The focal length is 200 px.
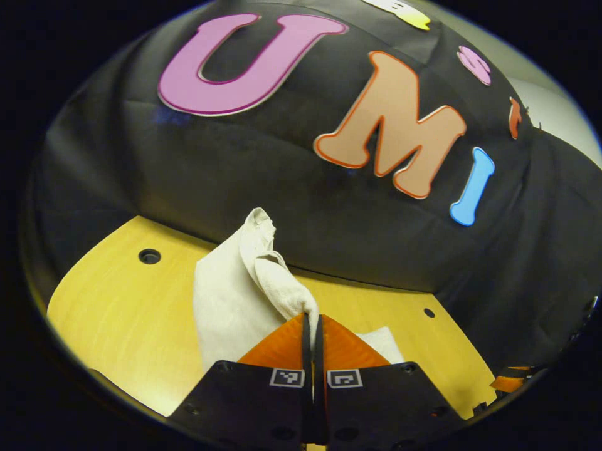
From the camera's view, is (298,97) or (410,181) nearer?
(298,97)

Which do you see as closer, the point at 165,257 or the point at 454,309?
the point at 165,257

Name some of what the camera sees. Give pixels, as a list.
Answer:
- table (123, 300)
- trousers (248, 282)

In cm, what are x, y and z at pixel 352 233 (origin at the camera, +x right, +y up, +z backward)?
(12.0, -2.2, -45.6)

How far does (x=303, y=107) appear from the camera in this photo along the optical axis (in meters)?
0.28

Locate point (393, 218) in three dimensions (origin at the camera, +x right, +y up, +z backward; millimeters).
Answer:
(219, 20, -439)

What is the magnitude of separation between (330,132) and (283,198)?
0.17 meters

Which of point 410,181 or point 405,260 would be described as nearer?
point 410,181

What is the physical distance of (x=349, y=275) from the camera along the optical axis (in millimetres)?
544

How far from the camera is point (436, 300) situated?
0.64m

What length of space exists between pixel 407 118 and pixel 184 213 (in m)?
0.52

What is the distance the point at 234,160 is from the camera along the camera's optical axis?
33.4 cm

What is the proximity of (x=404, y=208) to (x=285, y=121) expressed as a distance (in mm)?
339

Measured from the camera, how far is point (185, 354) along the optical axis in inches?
7.74

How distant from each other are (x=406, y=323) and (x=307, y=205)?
47.2 centimetres

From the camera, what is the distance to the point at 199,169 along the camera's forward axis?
1.104 ft

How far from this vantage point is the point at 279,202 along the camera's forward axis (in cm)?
39.4

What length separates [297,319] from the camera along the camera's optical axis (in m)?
0.12
